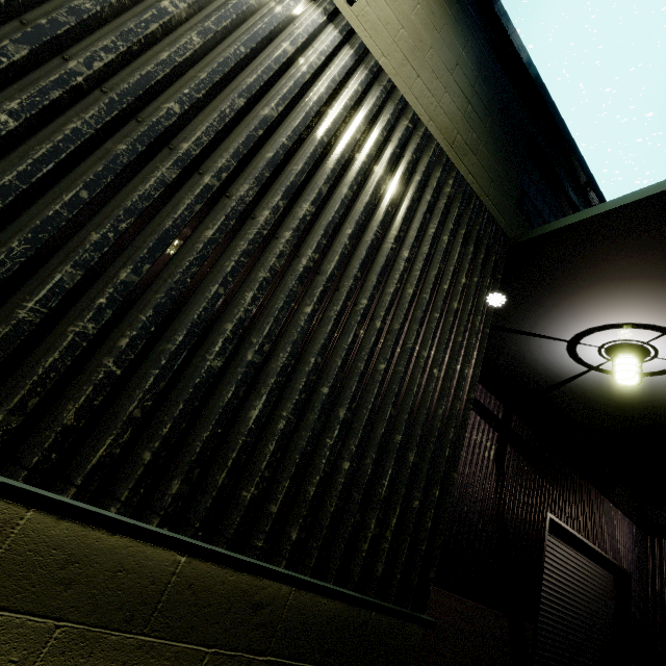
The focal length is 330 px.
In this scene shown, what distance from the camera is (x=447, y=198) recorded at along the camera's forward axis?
9.87ft

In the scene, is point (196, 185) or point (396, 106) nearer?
point (196, 185)

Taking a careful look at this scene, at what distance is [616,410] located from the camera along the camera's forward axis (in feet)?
17.5

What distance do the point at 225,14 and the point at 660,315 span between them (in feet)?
15.5

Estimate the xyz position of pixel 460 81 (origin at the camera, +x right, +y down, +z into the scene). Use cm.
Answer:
(133, -263, 348)

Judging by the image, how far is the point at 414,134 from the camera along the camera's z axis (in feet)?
9.37

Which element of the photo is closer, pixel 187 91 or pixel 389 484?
pixel 187 91

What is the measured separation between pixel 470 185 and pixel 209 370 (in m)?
3.06

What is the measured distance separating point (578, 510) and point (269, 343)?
9.69 m

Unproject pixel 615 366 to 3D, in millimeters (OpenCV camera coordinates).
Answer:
(3583, 429, 4223)

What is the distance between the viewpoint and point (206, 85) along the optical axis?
5.89ft

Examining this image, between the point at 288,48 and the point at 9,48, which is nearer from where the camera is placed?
the point at 9,48

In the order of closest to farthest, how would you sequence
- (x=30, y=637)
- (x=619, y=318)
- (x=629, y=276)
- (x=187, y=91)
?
(x=30, y=637), (x=187, y=91), (x=629, y=276), (x=619, y=318)

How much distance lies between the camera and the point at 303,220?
2.04 m

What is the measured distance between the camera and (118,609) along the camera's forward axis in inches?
49.6

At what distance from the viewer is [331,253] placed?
212 cm

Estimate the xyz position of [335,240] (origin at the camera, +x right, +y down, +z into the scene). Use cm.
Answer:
(2, -60, 216)

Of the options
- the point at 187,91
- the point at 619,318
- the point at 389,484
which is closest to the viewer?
the point at 187,91

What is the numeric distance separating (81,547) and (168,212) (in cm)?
141

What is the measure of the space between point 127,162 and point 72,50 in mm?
505

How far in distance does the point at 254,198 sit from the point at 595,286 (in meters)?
3.66

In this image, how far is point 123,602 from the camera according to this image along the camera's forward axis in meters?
1.27

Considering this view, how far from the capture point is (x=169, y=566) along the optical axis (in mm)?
1373
